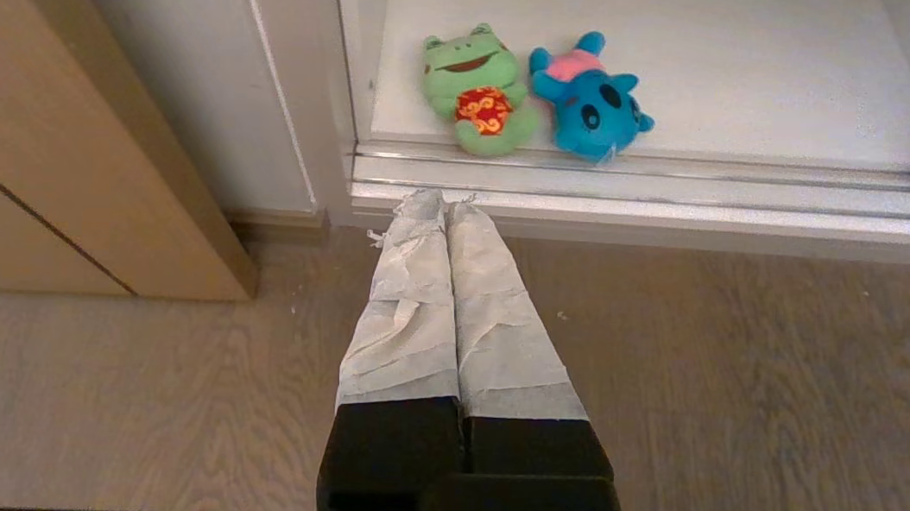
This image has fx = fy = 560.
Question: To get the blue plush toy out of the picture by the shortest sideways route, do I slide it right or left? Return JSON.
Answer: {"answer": "right"}

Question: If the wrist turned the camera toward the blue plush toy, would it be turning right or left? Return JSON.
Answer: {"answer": "right"}

